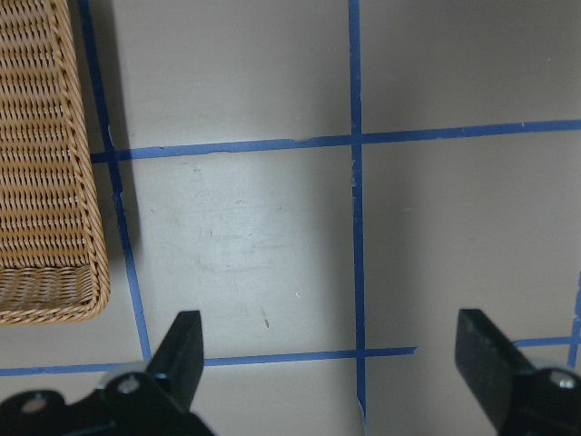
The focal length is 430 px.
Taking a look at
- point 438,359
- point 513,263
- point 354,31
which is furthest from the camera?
point 438,359

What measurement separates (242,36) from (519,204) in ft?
1.019

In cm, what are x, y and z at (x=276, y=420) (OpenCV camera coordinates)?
(-2.5, 23.7, 49.4)

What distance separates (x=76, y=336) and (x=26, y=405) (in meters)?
0.423

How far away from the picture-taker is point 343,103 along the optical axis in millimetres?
393

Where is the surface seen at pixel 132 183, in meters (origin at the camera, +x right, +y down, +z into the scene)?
(-0.161, -0.032, 0.413)

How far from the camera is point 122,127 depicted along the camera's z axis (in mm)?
397

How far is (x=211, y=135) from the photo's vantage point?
40.0 centimetres

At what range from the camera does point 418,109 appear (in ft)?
1.295

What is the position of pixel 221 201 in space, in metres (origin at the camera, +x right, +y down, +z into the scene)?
(-0.076, -0.015, 0.418)

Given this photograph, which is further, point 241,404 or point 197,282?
point 241,404

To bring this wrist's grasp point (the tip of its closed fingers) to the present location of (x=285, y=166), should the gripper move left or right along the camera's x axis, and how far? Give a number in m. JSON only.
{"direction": "left", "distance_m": 0.023}

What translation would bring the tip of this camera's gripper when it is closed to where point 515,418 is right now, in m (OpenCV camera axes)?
(0.029, -0.001, -0.080)

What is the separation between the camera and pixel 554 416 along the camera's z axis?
0.085 meters

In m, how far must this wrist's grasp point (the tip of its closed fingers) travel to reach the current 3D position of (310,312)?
0.302

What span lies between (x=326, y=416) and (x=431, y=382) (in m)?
0.127

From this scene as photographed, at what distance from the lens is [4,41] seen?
36.7 centimetres

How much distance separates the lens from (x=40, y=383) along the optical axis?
1.567ft

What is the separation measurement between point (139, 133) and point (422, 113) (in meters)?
0.266

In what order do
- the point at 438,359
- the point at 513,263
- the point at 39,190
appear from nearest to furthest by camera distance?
the point at 39,190 < the point at 513,263 < the point at 438,359

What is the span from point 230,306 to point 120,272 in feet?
0.389

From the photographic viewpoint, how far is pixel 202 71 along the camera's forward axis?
0.384 meters

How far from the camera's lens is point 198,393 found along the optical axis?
0.483 metres

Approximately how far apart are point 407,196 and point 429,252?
0.216 feet

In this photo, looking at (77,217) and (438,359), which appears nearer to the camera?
(77,217)

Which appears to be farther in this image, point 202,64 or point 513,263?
point 513,263

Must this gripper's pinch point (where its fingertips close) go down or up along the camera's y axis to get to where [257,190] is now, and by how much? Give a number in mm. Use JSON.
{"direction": "up", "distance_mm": 64}
